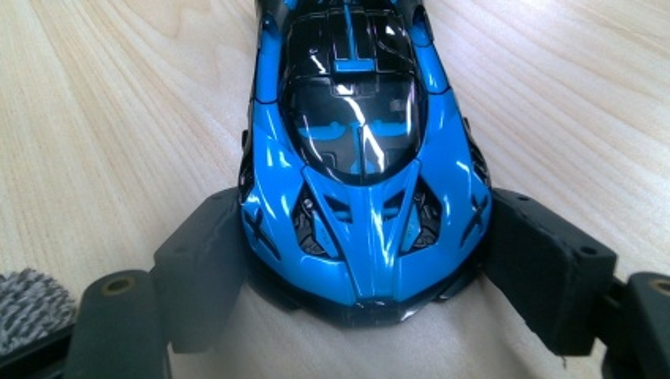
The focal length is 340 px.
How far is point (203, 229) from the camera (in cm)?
7.1
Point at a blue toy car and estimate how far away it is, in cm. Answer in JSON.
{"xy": [365, 201], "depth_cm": 7.8}
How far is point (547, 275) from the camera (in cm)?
6.8
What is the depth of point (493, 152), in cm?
12.5
